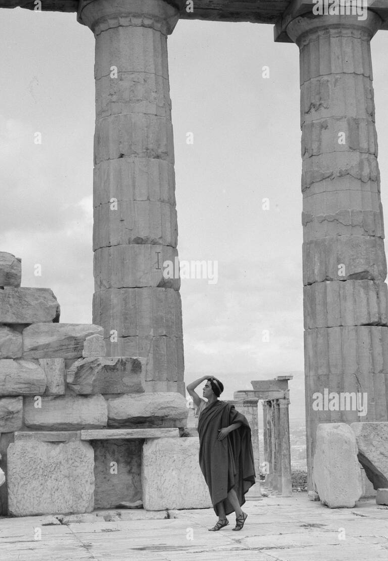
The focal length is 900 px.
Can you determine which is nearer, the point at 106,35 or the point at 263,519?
the point at 263,519

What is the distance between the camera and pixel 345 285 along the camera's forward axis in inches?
721

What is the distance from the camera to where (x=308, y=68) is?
19.3 metres

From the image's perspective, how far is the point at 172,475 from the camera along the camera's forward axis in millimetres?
10216

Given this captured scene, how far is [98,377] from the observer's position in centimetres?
1034

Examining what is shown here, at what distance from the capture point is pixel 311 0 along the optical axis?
1847 cm

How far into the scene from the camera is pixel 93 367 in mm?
10341

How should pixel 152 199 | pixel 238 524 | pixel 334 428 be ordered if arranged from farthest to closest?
pixel 152 199
pixel 334 428
pixel 238 524

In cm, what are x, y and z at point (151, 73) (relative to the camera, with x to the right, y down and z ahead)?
(-86, -413, 1805)

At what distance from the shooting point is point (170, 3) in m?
18.3

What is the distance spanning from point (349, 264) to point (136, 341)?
4.71 metres

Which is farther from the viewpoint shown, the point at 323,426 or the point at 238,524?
the point at 323,426

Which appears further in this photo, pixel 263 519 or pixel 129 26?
pixel 129 26

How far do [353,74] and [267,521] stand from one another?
11.9 metres

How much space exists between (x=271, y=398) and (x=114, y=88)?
48.2 feet

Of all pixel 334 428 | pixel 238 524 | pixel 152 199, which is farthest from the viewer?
pixel 152 199

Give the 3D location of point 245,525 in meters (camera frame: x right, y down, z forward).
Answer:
(0.54, 2.55, 9.33)

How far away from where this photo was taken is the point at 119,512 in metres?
10.1

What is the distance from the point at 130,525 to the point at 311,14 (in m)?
13.1

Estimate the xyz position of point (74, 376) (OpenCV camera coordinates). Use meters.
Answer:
(-1.36, 1.10, 10.24)

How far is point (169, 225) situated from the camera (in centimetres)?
1781

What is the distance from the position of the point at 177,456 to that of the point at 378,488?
3.42m

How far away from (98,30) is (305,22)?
4.39 metres
